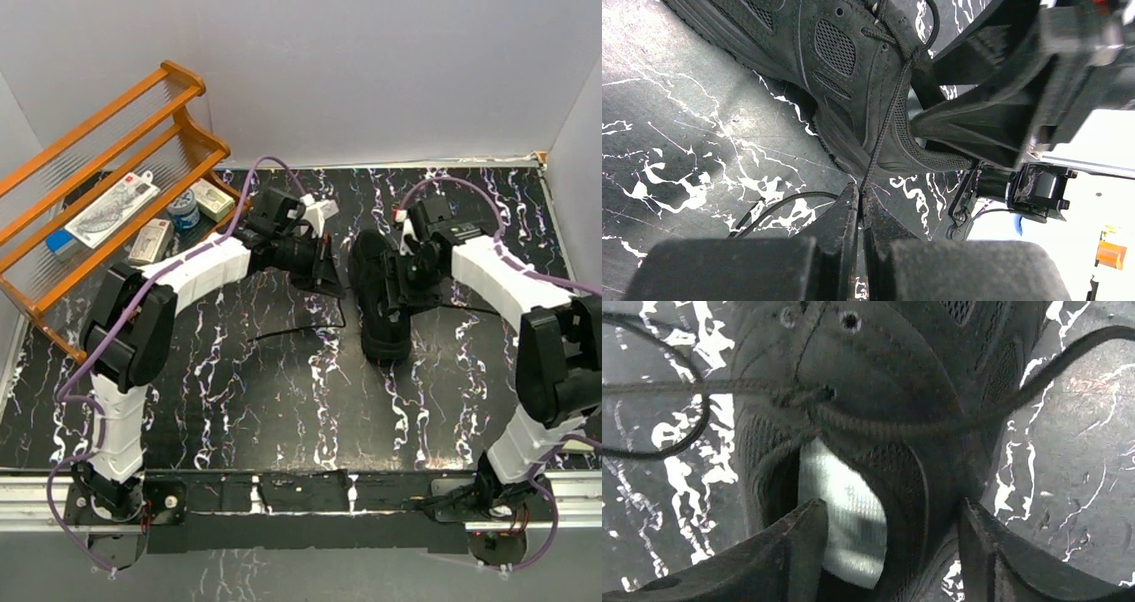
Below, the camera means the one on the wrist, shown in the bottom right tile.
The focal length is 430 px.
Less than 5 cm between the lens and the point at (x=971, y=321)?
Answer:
no
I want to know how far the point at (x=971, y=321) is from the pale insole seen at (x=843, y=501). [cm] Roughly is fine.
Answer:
7 cm
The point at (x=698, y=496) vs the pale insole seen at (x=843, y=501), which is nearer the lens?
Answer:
the pale insole seen at (x=843, y=501)
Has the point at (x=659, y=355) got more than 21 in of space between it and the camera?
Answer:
no
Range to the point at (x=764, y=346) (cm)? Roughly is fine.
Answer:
10 cm
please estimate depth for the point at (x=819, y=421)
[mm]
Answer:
98 mm
